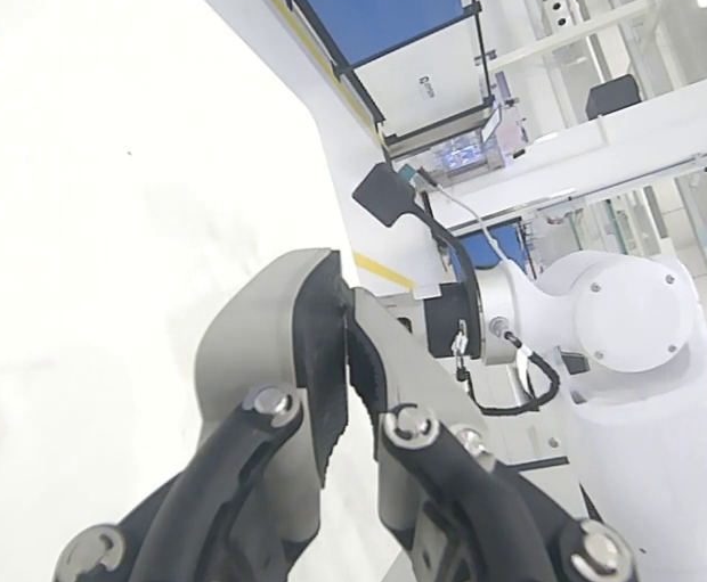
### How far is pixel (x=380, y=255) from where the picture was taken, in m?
~2.323m

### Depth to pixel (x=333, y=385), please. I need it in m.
~0.116m

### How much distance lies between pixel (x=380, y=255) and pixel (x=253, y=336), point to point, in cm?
~223.3cm

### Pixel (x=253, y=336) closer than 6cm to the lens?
no

